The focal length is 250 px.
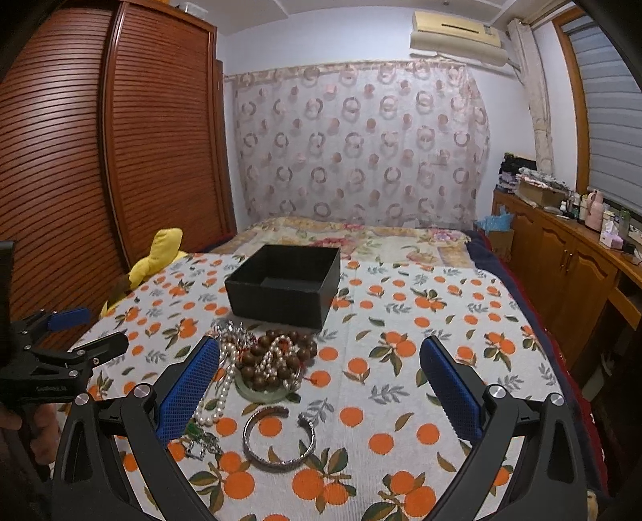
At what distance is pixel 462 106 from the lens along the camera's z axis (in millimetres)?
1481

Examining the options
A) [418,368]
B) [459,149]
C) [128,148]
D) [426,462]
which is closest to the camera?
[426,462]

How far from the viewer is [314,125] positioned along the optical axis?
1.890 meters

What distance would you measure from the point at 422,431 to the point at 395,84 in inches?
89.41

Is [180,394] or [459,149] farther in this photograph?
[459,149]

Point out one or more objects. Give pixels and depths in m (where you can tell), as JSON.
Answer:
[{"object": "pearl necklace", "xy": [225, 385]}, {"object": "pale green bangle", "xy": [261, 395]}, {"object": "orange-print bedspread", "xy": [401, 361], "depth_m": 0.243}, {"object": "patterned curtain", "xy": [361, 140], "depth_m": 1.872}, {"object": "silver cuff bangle", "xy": [281, 437]}, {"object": "wooden cabinet", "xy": [562, 273]}]

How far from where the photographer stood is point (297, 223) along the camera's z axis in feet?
4.982

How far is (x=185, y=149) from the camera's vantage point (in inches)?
38.87

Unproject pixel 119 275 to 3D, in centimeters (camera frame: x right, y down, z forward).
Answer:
(-78.2, 1.9, 73.4)

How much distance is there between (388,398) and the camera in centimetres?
20.4

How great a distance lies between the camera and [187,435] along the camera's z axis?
0.166 m

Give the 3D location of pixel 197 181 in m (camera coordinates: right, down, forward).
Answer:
(-0.641, -0.468, 1.124)

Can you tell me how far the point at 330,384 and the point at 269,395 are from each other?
60 mm

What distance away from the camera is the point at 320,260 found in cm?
38.7

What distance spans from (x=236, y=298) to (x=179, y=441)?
0.634ft

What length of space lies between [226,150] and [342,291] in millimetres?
2202

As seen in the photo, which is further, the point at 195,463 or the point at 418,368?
the point at 418,368

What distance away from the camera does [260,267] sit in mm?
394
